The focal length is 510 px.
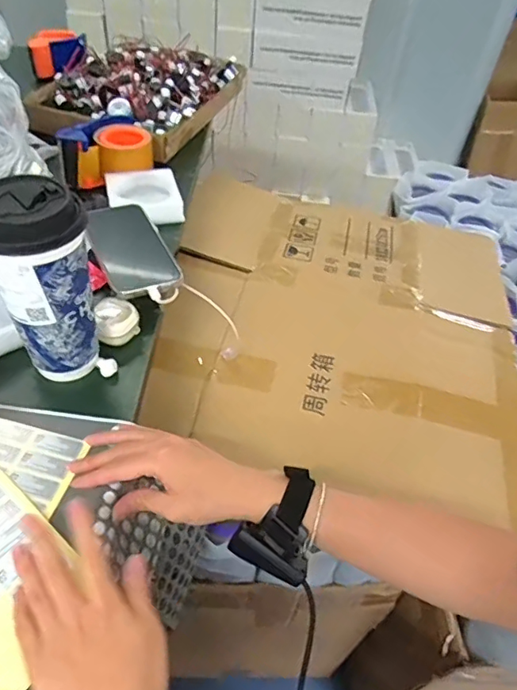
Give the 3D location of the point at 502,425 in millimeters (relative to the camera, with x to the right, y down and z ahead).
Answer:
(309, 102, 647)

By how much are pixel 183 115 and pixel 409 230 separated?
0.453 metres

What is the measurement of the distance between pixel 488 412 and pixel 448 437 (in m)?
0.092

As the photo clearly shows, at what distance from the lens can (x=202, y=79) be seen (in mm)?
999

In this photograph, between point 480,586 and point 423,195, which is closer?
point 480,586

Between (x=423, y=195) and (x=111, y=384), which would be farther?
(x=423, y=195)

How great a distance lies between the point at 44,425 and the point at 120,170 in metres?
0.440

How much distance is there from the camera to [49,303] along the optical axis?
0.422 m

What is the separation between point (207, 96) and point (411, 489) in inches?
31.31

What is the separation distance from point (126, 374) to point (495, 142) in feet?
7.972

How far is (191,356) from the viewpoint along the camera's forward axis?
0.682 metres

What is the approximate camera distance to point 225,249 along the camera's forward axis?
2.790ft

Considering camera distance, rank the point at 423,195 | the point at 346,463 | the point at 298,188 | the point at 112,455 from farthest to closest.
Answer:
the point at 298,188, the point at 423,195, the point at 346,463, the point at 112,455

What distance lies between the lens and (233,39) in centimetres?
155.7

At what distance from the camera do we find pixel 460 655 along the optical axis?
577 mm

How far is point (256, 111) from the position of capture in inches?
69.13

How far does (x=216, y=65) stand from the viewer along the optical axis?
1.014m

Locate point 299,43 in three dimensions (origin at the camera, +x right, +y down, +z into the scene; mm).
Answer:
(128, -946, 1647)

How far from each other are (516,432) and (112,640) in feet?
1.790

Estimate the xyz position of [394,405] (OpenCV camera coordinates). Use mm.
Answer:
(167, 75, 625)

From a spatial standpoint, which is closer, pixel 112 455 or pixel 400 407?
pixel 112 455

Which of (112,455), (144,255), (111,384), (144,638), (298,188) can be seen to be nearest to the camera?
(144,638)

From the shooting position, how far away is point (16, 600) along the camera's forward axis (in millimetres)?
351
